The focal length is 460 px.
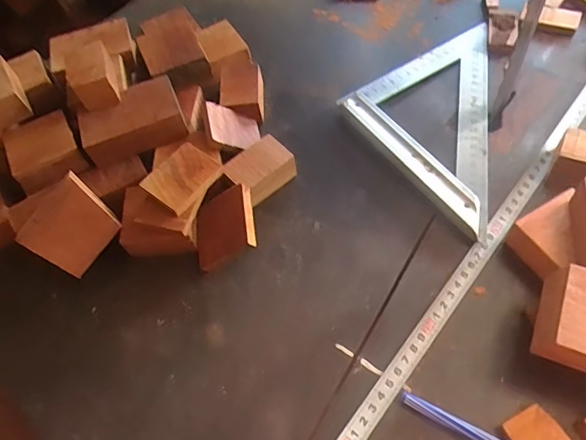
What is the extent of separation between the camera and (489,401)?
0.307m

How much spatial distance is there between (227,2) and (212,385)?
435mm

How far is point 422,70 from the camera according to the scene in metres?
0.459

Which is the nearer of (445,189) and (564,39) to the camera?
(445,189)

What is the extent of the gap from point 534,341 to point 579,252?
78 mm

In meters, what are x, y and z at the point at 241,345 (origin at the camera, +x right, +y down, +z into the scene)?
(-0.038, 0.093, 0.343)

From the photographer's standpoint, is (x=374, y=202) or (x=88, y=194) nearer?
(x=88, y=194)

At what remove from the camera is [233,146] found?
40.3cm

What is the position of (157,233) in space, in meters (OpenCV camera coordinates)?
(-0.108, 0.011, 0.370)

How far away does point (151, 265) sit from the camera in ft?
1.232

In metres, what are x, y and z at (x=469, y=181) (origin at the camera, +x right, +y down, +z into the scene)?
(0.146, -0.032, 0.384)

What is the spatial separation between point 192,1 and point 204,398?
1.502 ft

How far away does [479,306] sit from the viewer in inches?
13.32

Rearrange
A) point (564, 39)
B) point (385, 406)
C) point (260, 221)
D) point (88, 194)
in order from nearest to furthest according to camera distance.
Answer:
point (385, 406) < point (88, 194) < point (260, 221) < point (564, 39)

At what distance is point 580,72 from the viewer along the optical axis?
1.431 feet

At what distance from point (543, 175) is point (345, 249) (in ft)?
0.579

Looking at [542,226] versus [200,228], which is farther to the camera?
[200,228]

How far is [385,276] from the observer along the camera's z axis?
14.00 inches

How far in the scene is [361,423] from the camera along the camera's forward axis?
30.4 cm

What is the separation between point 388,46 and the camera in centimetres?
49.0

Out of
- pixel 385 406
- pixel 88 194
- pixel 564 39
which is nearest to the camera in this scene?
pixel 385 406

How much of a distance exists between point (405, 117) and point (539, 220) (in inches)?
6.12

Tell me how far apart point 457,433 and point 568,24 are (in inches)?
16.05
